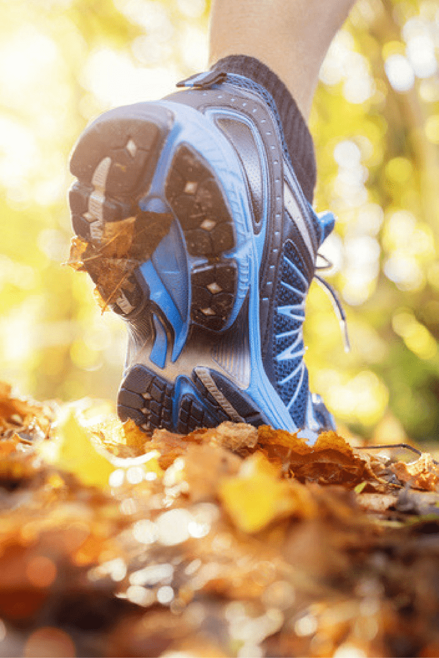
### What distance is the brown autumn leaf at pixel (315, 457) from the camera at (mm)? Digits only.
331

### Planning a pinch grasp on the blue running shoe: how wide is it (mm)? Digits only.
123

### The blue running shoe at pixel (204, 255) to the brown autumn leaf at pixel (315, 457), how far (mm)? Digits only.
109

